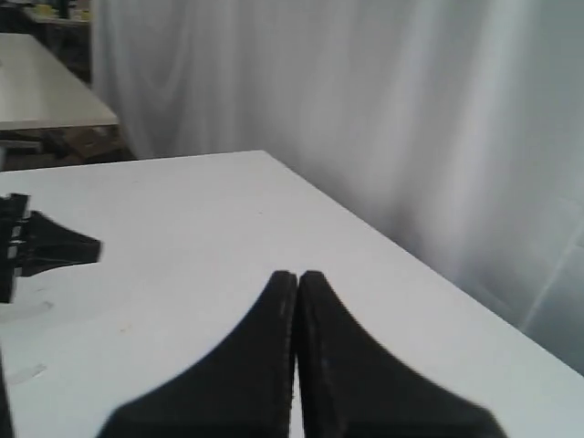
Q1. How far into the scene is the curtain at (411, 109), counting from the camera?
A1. 91.8 cm

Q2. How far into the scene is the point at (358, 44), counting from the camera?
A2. 98.5 cm

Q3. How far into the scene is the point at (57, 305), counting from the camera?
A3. 64.2 cm

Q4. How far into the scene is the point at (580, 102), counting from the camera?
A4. 69.2 cm

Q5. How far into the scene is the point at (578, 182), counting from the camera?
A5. 71.9 cm

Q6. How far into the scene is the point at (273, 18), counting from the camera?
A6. 119.0 cm

